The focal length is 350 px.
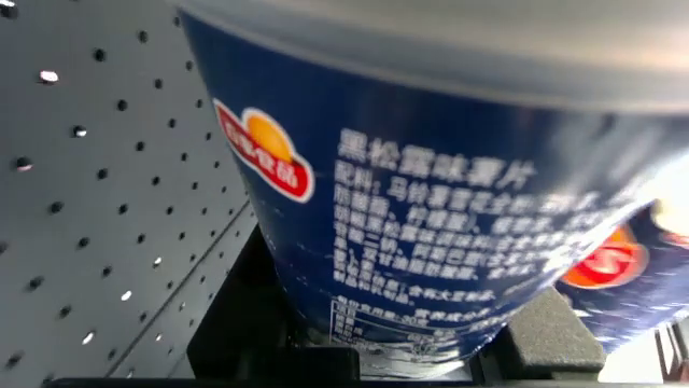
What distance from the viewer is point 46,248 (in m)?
0.158

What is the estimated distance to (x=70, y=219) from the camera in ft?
0.544

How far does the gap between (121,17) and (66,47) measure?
0.096 ft

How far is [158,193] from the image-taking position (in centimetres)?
21.7

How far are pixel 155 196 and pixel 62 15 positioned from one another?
0.347 ft

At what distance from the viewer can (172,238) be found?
0.239 m

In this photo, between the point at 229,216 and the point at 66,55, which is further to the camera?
the point at 229,216

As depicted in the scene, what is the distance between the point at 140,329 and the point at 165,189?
92 mm

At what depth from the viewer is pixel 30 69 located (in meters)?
0.132

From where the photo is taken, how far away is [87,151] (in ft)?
0.540

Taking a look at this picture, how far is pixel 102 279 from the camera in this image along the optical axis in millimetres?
191

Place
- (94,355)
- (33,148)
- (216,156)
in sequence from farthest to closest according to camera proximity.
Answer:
(216,156)
(94,355)
(33,148)

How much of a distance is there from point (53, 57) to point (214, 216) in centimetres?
15.7

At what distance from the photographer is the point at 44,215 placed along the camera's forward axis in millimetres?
153

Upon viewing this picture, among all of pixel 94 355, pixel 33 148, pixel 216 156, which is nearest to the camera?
pixel 33 148

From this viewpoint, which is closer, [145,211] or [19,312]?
[19,312]

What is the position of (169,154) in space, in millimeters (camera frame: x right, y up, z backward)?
(-105, 28, -217)

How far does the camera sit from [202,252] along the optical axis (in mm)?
276

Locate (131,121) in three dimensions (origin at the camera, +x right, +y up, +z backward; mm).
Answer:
(-108, 41, -183)

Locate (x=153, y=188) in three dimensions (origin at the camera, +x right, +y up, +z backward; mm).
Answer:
(-113, 7, -213)

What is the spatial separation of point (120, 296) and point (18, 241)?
0.236 ft

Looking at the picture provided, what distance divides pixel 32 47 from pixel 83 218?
0.078 metres

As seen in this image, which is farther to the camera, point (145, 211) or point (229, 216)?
point (229, 216)
